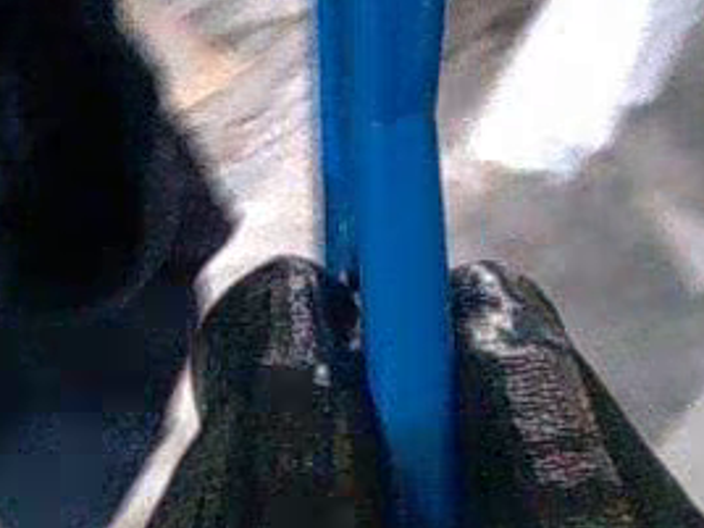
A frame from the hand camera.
- Guess how far the bar at (379,51) is from the lens. (in inches) Number only.
= 3.0
- From the camera, how far is the spot at pixel (390,405), in inches? Number only.
= 2.8
- What is the distance between the bar at (379,51) and the spot at pixel (390,405), measured point to point, in inches? Number only.
= 1.0
- Tell me how far it is between the spot at pixel (434,158) and the spot at pixel (508,355). (in inches) Number only.
= 0.6
- Camera-to-spot at pixel (686,510) range, in inches? Number only.
= 2.6
